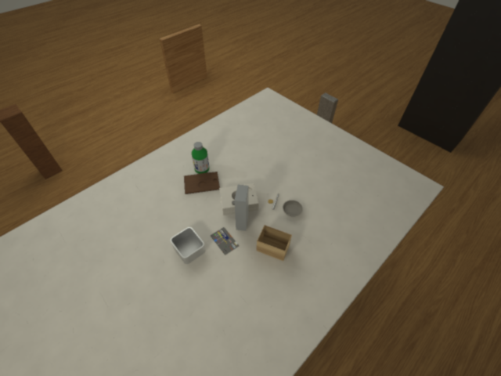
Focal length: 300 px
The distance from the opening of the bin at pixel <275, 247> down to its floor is 5.8 centimetres.
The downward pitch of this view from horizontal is 51 degrees.
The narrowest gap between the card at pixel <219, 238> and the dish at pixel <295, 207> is 18.9 centimetres.
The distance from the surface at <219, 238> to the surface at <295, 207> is 27.9 centimetres.
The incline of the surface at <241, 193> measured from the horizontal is 0 degrees.
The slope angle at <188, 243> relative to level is 0 degrees.
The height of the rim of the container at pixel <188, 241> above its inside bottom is 3.8 centimetres.
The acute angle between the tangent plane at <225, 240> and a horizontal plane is 0 degrees.
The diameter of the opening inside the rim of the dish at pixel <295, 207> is 6.3 centimetres.
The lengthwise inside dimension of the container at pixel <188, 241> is 7.9 centimetres.
